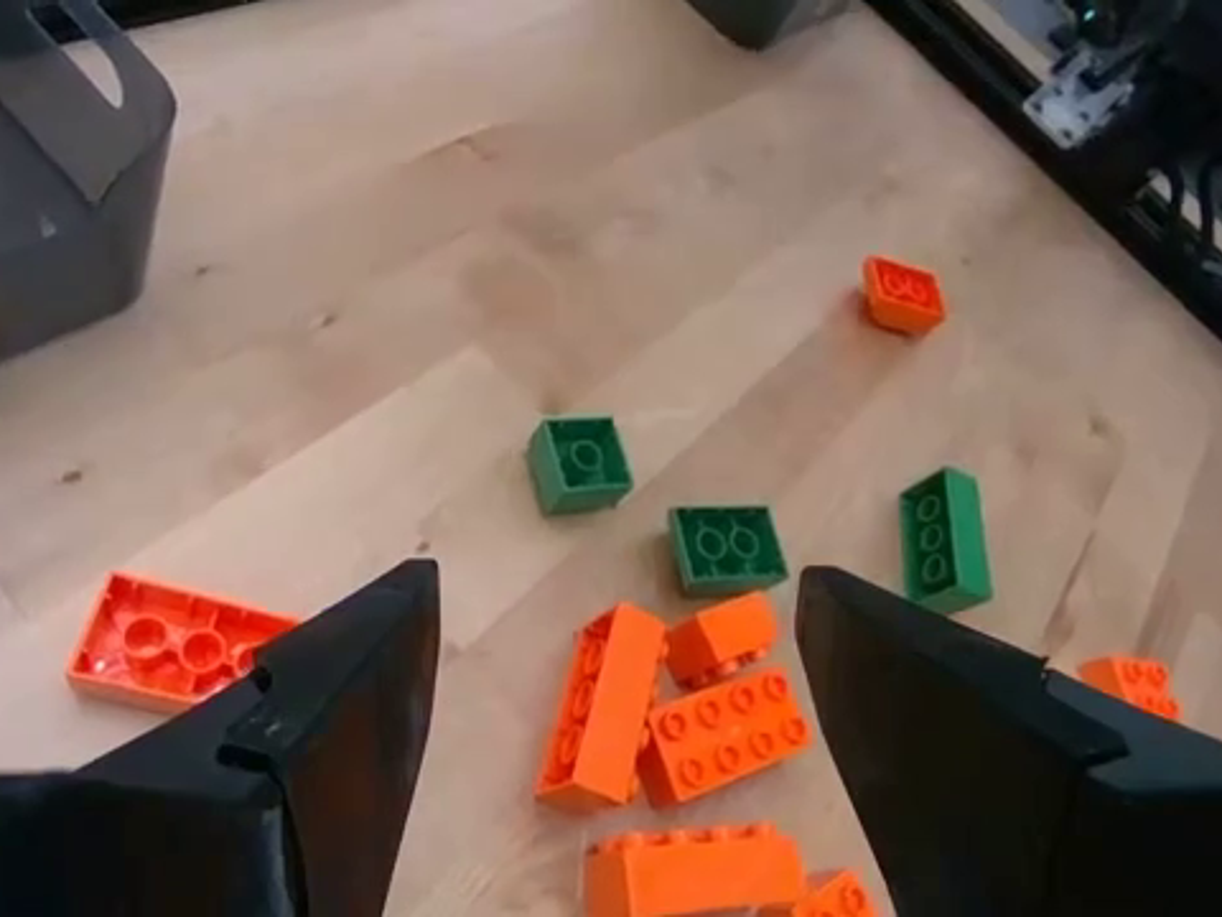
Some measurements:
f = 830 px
Operator: With a gradient filter shading the upper part of the frame, which of the orange block at (586, 780) or the orange brick at (721, 640) receives heavier shading? Answer in JSON.
Robot: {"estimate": "the orange brick"}
Operator: Would a person facing the camera see the green brick at (943, 520) to the right of the orange brick at (721, 640)? Answer in JSON.
Robot: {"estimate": "no"}
Operator: Scanning the photo from the right edge inward, does the green brick at (943, 520) show up earlier than the orange brick at (721, 640)? Answer in JSON.
Robot: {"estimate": "yes"}
